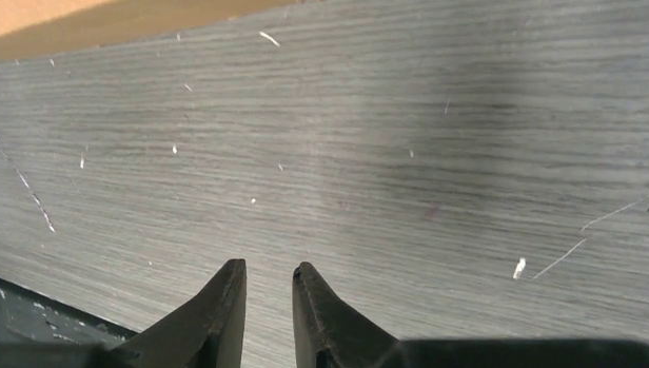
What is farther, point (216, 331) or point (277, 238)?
point (277, 238)

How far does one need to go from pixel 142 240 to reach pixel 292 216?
0.11m

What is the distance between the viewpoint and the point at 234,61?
0.620ft

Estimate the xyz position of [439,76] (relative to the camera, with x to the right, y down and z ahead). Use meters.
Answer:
(0.037, -0.035, 0.156)

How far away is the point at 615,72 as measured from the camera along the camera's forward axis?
0.445ft

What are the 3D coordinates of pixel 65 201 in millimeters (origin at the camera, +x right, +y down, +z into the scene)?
(-166, 11, 277)

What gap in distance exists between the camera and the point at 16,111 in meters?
0.27

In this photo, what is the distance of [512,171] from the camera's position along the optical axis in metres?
0.15

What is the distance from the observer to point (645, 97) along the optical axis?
0.13 m

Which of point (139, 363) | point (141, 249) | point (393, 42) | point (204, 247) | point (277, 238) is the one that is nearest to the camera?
point (139, 363)

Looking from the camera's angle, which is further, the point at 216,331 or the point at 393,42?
the point at 393,42

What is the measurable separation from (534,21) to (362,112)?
5.9 cm

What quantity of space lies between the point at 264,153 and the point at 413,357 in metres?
0.17

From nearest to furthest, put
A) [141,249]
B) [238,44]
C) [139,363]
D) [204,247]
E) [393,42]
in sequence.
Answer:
[139,363]
[393,42]
[238,44]
[204,247]
[141,249]

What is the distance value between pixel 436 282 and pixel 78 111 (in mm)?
207

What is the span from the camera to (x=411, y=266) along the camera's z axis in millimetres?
181

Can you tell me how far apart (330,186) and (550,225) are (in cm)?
7.9

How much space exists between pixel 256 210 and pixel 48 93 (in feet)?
0.49

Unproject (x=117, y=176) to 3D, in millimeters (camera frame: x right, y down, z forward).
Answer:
(-116, -4, 246)

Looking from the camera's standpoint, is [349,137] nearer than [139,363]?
No

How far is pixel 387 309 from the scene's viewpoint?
19.2cm

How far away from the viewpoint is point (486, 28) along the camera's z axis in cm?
14.6

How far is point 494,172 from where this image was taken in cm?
15.7
